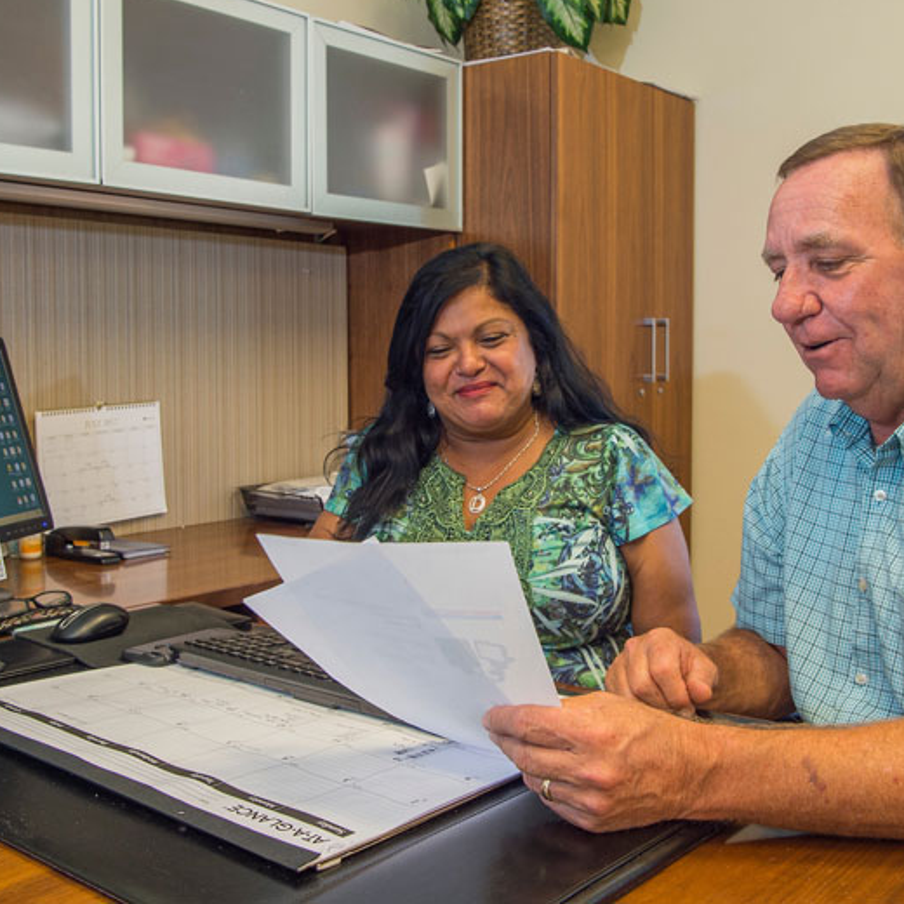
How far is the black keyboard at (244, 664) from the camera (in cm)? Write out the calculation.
Opposite edges: (121, 657), (399, 720)
Actual span ≈ 32.6 cm
Span in pixels = √((399 - 121)² + (720 - 657)²) = 285 px
Focal length ≈ 1030 px
Depth = focal length · actual span / span in pixels = 1030 · 32.6 / 285 = 117.8 cm
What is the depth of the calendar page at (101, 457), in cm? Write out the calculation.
Opposite edges: (37, 462), (164, 462)
Actual span ≈ 28.1 cm
Span in pixels = 164 - 37 = 127 px
Depth = focal length · actual span / span in pixels = 1030 · 28.1 / 127 = 227.9 cm
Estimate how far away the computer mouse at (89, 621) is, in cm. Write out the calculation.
Opposite edges: (50, 632), (130, 616)
Actual span ≈ 10.5 cm
Span in pixels = √((130 - 50)² + (632 - 616)²) = 82 px
Depth = focal length · actual span / span in pixels = 1030 · 10.5 / 82 = 131.9 cm
